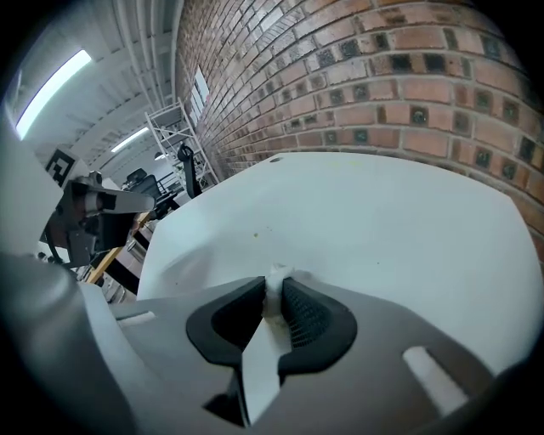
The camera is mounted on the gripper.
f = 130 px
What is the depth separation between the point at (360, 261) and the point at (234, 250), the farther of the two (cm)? 6.2 cm
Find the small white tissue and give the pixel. (276, 281)
